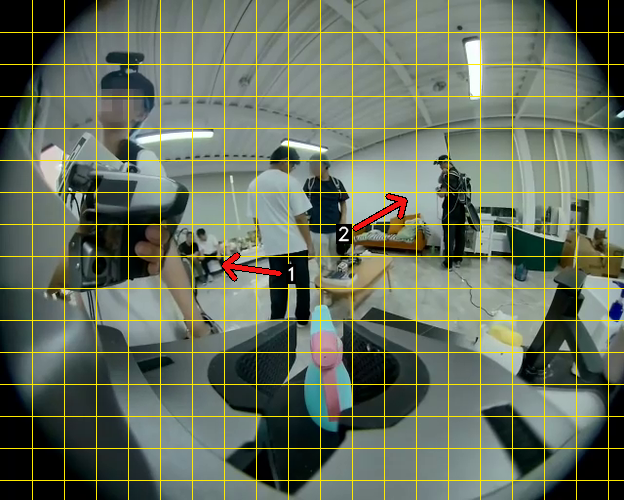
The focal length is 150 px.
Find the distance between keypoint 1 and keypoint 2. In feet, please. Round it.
Approximately 14 feet

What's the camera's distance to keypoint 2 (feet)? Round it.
Approximately 10 feet

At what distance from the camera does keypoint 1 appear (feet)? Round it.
Approximately 10 feet

